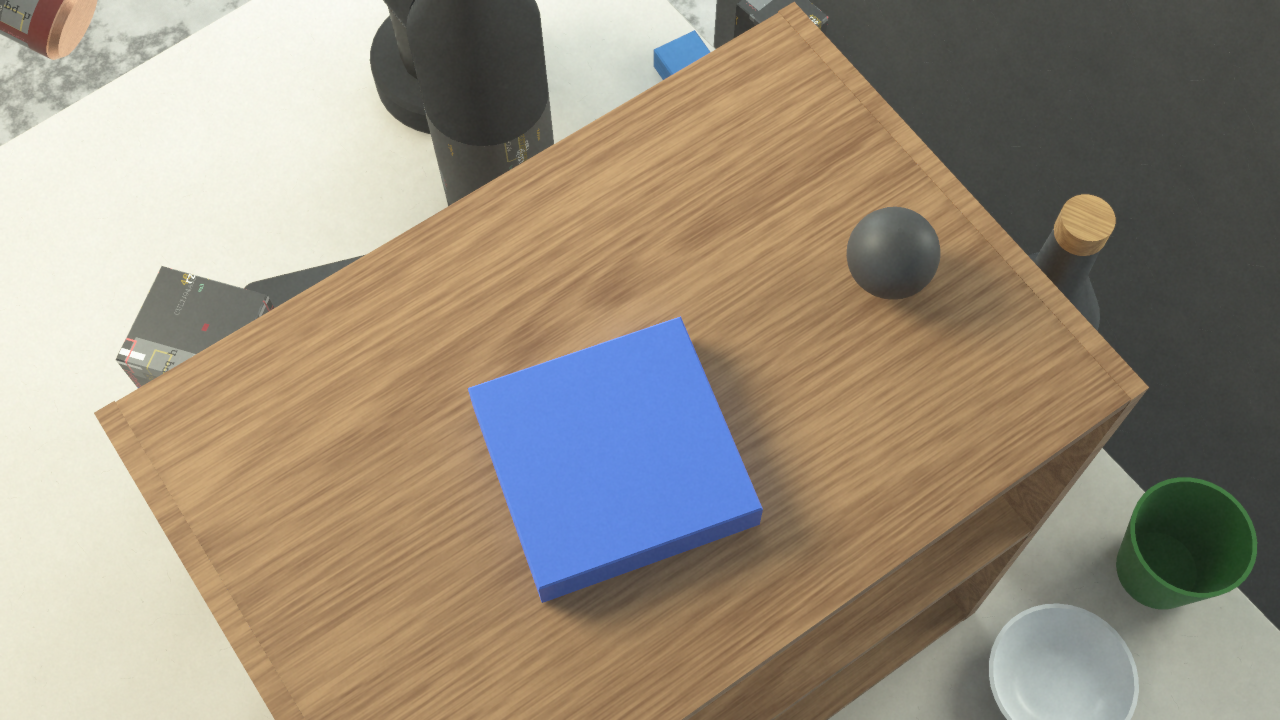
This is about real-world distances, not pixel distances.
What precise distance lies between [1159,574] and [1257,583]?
0.582 metres

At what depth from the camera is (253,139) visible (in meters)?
1.205

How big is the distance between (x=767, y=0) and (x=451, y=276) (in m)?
0.425

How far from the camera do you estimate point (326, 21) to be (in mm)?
1254

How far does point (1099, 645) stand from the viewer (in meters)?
1.016

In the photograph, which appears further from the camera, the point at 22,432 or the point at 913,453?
the point at 22,432

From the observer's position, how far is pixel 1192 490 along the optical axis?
1006 mm

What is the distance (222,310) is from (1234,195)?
2.668 ft

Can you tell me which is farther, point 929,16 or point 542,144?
point 929,16

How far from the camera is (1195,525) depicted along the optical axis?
1.034 m

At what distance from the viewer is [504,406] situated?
652 mm

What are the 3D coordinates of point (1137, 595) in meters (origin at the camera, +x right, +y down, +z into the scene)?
(0.346, 0.164, 1.030)

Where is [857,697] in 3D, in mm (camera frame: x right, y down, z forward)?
(149, 231, 1012)

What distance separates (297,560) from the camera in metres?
0.647

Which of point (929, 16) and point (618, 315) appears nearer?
point (618, 315)

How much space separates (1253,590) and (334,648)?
1.222 meters

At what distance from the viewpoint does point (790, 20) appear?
764 millimetres

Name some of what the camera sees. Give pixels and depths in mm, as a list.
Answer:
- ball (893, 253): 663 mm
- cup (1185, 544): 1053 mm
